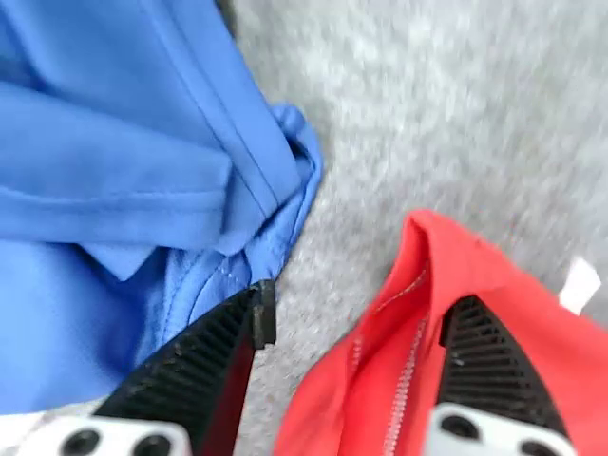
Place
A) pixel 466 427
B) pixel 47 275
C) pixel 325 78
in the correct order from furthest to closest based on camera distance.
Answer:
pixel 325 78 → pixel 47 275 → pixel 466 427

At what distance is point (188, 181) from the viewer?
0.131 m

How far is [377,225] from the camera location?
179mm

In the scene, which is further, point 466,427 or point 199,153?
point 199,153

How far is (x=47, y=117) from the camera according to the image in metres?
0.110

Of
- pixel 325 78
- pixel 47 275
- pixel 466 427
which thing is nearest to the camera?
pixel 466 427

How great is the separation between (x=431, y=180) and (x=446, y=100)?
0.032 meters

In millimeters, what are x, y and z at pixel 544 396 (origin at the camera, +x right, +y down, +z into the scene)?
(49, 34, 84)

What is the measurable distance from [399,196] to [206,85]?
8.7 centimetres

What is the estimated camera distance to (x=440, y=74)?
164mm

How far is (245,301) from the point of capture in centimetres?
12.1

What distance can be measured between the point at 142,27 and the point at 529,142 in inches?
5.87

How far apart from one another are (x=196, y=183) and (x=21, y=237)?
4.9cm

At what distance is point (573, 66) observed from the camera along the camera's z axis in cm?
16.7

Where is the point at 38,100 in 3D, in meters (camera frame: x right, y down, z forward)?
(-0.064, -0.031, 0.109)

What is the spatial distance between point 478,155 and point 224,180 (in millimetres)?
104

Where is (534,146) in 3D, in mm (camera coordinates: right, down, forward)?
(97, -30, 175)

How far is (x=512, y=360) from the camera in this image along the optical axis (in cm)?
9.4

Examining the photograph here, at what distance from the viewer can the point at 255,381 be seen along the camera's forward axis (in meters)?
0.189

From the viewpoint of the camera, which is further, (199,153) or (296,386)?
(296,386)

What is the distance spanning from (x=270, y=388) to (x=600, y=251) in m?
0.156

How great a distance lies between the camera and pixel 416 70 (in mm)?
163
